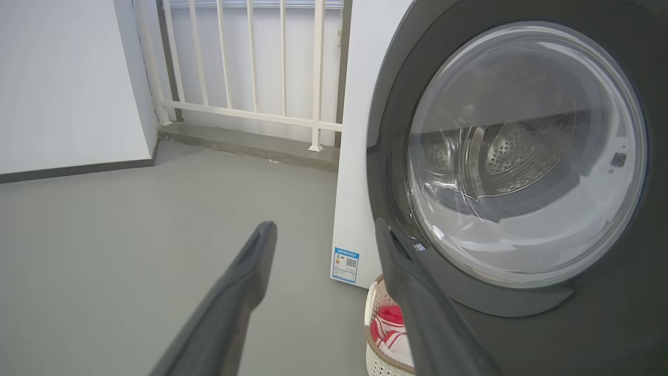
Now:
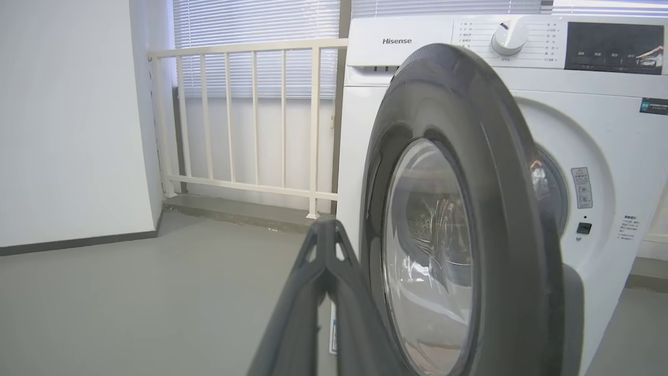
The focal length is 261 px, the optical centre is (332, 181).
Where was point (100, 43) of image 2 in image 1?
out of view
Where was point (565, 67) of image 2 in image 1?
out of view
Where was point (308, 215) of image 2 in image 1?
[310, 147]
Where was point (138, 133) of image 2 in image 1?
[120, 49]
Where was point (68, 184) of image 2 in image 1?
[53, 108]
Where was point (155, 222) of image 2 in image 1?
[150, 150]
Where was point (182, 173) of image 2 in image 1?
[175, 99]
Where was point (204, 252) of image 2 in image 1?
[203, 180]
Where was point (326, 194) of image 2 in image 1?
[331, 124]
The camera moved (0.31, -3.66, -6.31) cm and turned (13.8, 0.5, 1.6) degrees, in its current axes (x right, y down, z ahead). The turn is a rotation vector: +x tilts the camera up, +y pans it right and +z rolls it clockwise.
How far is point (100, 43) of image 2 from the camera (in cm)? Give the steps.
Match in image 1: out of view, so can't triangulate
Depth ~ 107.3 cm
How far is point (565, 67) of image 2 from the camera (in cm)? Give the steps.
Match in image 1: out of view, so can't triangulate
Depth ~ 41.8 cm
